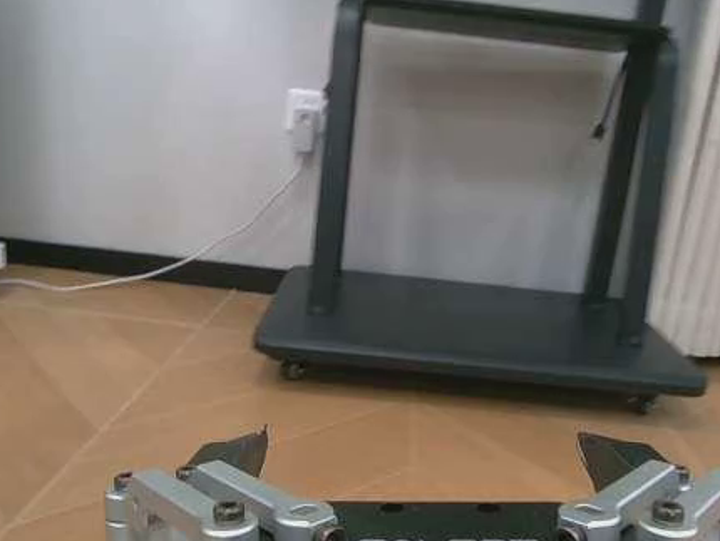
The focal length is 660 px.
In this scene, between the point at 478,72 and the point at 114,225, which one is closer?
the point at 478,72

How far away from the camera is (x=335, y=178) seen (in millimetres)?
1066

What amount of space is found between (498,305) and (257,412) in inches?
20.37

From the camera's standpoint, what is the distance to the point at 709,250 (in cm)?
118.2

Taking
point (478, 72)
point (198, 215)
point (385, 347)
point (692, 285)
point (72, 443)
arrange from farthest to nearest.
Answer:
point (198, 215) → point (478, 72) → point (692, 285) → point (385, 347) → point (72, 443)

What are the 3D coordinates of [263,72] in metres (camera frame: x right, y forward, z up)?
(-0.191, 1.336, 0.394)

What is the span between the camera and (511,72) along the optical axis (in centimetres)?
129.0

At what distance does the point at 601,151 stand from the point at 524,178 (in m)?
0.161

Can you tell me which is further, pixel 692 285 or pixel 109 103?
pixel 109 103

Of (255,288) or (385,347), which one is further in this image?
(255,288)

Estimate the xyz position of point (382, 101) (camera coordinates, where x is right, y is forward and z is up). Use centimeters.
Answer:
(4.7, 132.6, 33.8)

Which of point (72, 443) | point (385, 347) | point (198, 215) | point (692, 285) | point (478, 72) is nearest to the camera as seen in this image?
point (72, 443)

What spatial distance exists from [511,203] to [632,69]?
34.0cm

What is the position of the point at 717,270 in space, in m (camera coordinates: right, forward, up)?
(0.669, 1.191, 0.000)

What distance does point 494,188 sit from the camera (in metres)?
1.348

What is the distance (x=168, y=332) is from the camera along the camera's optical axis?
1187 mm

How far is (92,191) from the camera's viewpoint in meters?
1.432

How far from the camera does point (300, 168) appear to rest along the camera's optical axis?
1.373 meters

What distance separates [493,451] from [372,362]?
0.705ft

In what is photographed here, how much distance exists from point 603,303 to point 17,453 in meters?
1.022

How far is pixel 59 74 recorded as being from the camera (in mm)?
1376

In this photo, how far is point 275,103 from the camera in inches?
53.08

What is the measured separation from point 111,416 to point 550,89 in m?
0.985
